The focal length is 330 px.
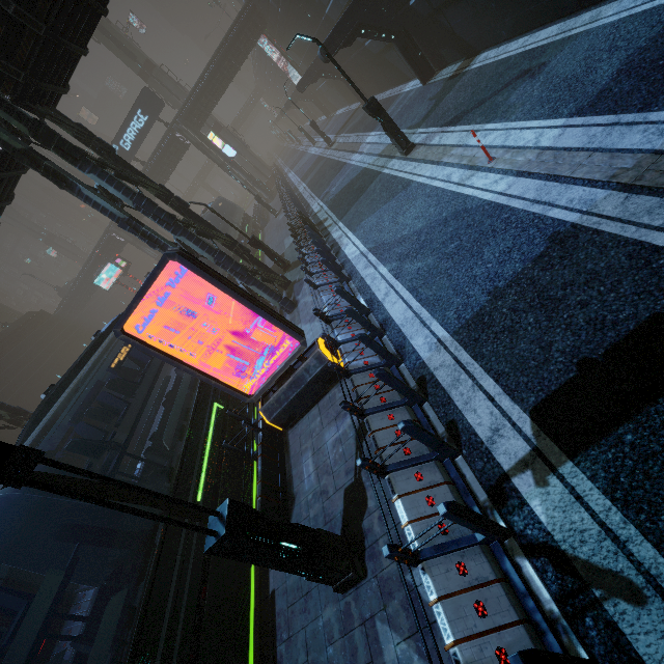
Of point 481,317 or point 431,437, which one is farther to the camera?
point 481,317

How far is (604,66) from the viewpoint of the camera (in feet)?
24.0

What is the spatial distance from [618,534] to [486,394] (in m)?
2.22

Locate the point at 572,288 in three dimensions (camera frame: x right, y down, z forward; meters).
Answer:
(3.69, -0.66, 5.11)

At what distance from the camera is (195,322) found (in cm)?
1345

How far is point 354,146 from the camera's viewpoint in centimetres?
2181

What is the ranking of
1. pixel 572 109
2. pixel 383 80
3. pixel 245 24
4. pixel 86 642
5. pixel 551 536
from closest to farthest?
pixel 551 536
pixel 86 642
pixel 572 109
pixel 383 80
pixel 245 24

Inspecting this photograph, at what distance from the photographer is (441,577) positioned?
3.71 m

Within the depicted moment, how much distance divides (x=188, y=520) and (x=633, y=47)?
13515 millimetres

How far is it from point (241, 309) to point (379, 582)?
13.4 m

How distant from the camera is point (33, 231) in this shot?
53.9m

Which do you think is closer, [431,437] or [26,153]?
[431,437]

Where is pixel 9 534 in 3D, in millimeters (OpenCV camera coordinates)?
(-5818, 3663, 5996)

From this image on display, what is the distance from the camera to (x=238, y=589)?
668 cm

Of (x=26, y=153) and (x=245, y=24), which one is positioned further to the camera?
(x=245, y=24)

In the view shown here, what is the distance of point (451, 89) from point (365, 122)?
10806 millimetres

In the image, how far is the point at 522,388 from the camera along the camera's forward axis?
4.86 m

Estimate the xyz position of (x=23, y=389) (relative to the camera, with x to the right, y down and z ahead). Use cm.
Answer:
(-2866, 535, 3083)

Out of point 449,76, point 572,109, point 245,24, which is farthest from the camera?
point 245,24

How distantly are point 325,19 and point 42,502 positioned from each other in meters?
28.7

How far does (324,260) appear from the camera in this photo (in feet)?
35.0

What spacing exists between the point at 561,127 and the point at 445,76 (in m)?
10.9

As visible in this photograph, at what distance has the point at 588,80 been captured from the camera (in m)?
7.48
